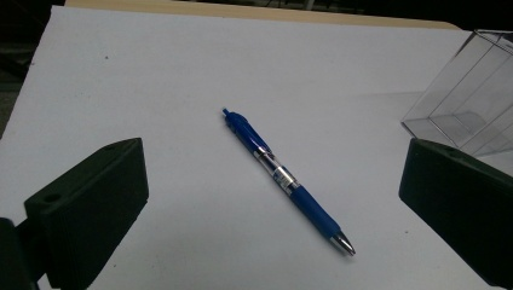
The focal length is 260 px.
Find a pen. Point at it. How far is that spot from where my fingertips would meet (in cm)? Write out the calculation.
Where the fingertips would meet: at (280, 149), depth ≈ 11.2 cm
Pen: at (304, 201), depth ≈ 18.1 cm
Forward = object depth - fingertip depth = 18.1 - 11.2 = 6.9 cm
Right of the fingertips ≈ 2.3 cm
Down from the fingertips ≈ 3.7 cm
Straight-line distance = sqrt(forward^2 + right^2 + down^2) = sqrt(6.9^2 + 2.3^2 + 3.7^2) = 8.2 cm
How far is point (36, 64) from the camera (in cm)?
23.0
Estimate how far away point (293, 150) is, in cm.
22.3
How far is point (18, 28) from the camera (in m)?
1.283
